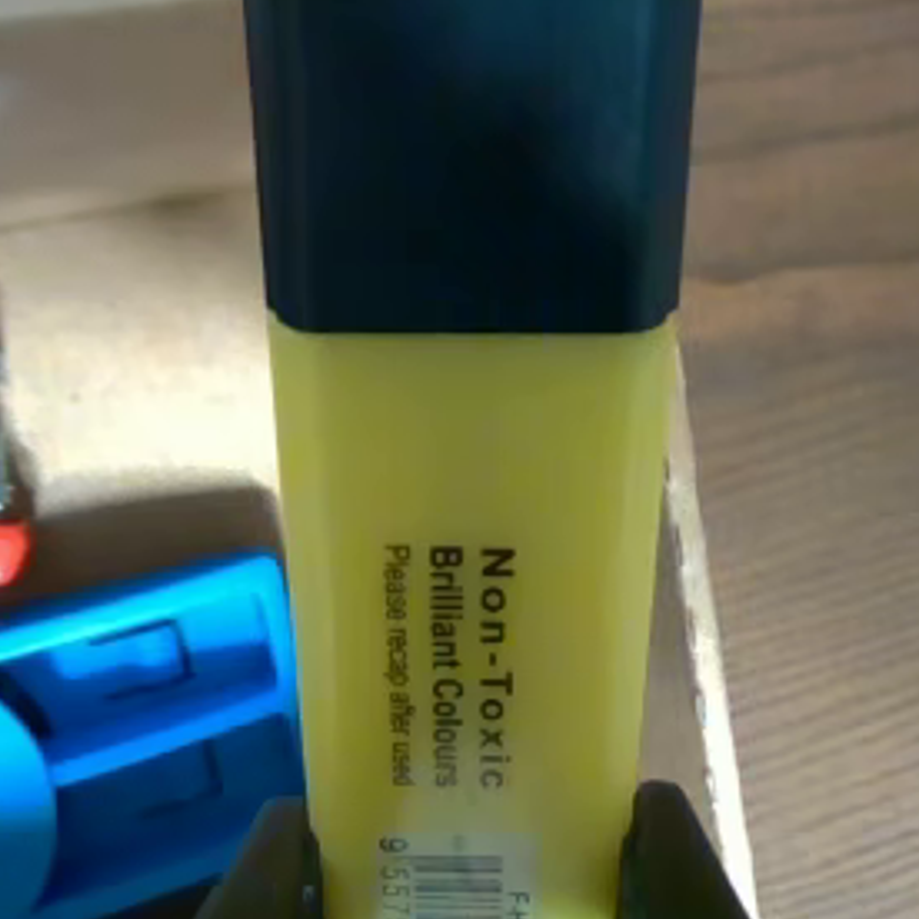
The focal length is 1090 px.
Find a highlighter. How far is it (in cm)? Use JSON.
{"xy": [471, 1], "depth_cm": 5.6}
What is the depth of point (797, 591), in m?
0.248
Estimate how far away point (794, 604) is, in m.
0.248
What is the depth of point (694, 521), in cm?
23.8
